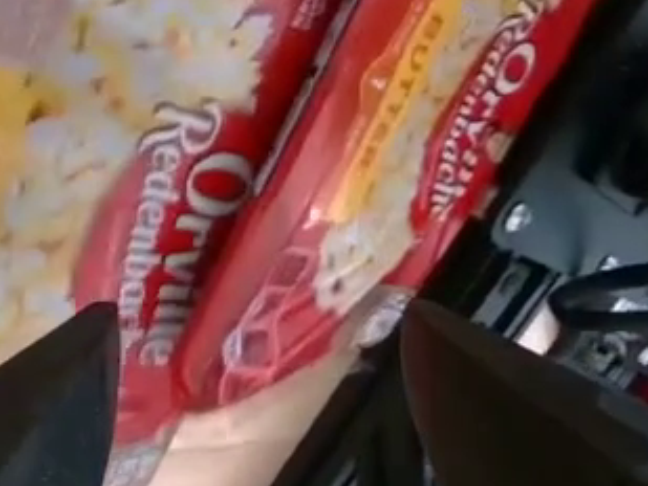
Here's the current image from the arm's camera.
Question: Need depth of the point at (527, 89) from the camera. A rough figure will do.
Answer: 19 centimetres

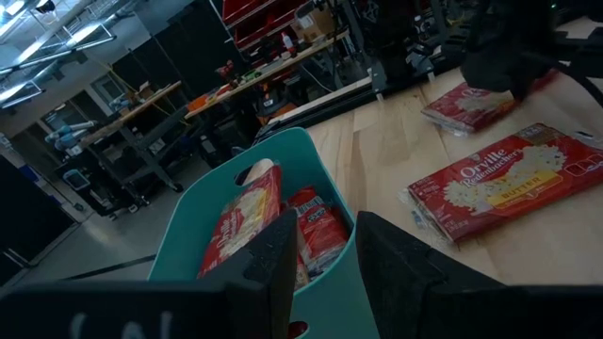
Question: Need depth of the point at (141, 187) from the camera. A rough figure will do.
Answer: 367 centimetres

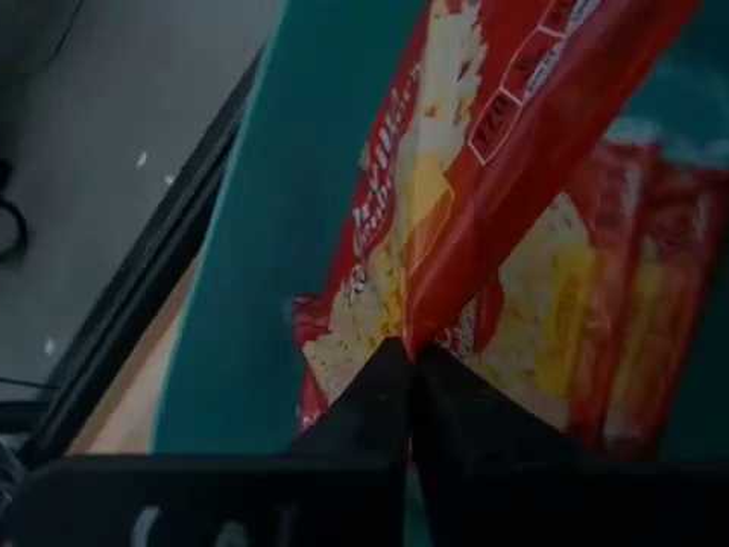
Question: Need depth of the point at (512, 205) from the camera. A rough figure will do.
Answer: 10 centimetres

